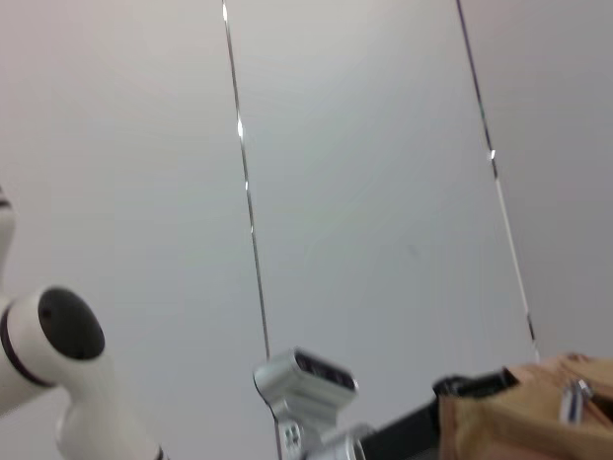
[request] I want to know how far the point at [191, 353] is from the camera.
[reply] 814 millimetres, roughly.
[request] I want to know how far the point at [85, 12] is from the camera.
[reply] 898 millimetres, roughly.
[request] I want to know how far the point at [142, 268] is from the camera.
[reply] 829 millimetres, roughly.
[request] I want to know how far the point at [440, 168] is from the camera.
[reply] 951 millimetres, roughly.
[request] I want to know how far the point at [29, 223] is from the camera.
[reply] 816 millimetres, roughly.
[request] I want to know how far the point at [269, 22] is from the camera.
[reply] 956 millimetres, roughly.
